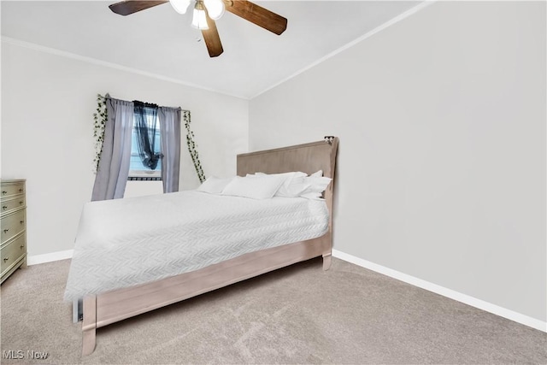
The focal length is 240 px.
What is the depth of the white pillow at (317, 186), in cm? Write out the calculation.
Opposite edges: (321, 170), (306, 198)
Real size ≈ 32.8 cm
Size in pixels = √((321 − 306)² + (198 − 170)²) = 32 px
Depth = focal length × real size ÷ size in pixels = 240 × 32.8 ÷ 32 = 246.0 cm
